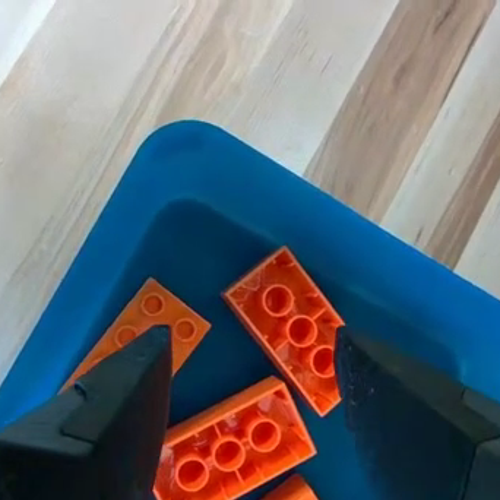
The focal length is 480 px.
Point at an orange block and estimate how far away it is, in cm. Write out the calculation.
Pixel: (241, 440)
Edge pixels: (205, 412), (247, 492)
Apparent span = sqrt((247 - 205)^2 + (492 - 412)^2) = 90 px
Real span: about 3.7 cm
Distance = focal length * real span / apparent span = 480 * 3.7 / 90 = 19.7 cm
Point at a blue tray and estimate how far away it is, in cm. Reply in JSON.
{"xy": [209, 205], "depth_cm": 20.7}
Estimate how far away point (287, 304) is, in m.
0.196
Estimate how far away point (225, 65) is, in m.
0.210
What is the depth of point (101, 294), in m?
0.192
